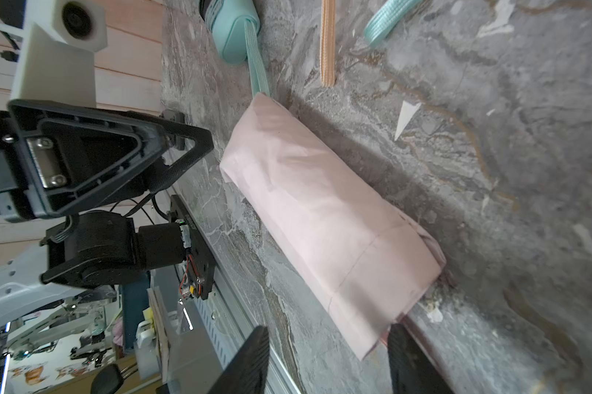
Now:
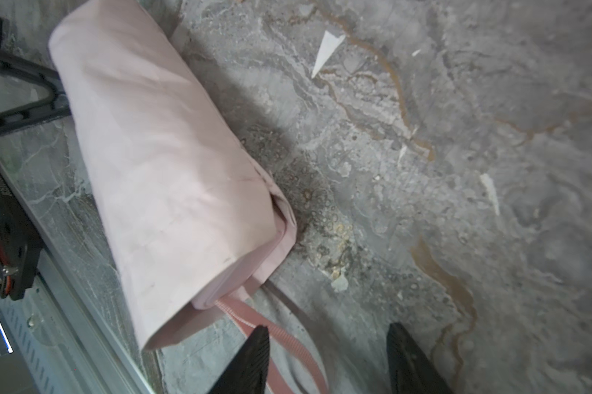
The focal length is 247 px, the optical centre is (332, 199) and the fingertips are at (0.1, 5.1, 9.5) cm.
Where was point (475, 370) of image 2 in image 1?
out of view
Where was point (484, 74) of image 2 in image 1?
[567, 127]
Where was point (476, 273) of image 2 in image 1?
[577, 322]
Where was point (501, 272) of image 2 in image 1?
out of view
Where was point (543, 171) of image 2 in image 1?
out of view
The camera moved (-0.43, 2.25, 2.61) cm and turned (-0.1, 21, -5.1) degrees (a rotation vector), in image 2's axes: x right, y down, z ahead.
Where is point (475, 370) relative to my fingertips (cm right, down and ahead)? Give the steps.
In image 1: out of view, so can't triangulate
Depth by eye ~ 8.8 cm
Right of the camera ~ 5.2 cm
Down from the camera ~ 5.8 cm
From the fingertips = (right, down, depth) - fingertips = (5.2, 5.8, 8.8) - (0.1, 5.1, 9.5) = (5.1, 0.7, -0.7) cm
If I closed now, would that point be between the fingertips? no
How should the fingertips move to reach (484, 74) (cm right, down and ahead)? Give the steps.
In image 1: (567, 127)
Lens distortion: small
With the camera's turn undone = (567, 127) rotated by (0.1, -21, 5.1) degrees = (439, 155)
Parallax in y = 155 - 74 = 81 px
Pixels from centre = 155 - 199 = -44 px
Depth = (focal length * move down - pixels from centre * move ahead) / parallax = (247 * 2.25 - (-44) * 2.61) / 81 = (555.75 - (-114.84)) / 81 = 670.59 / 81 = 8.3 cm
Right of the camera ~ 5.1 cm
Down from the camera ~ -3.9 cm
From the fingertips = (right, down, depth) - fingertips = (5.1, -3.9, 8.3) - (0.1, 5.1, 9.5) = (5.0, -9.0, -1.2) cm
If I closed now, would that point be between the fingertips? no
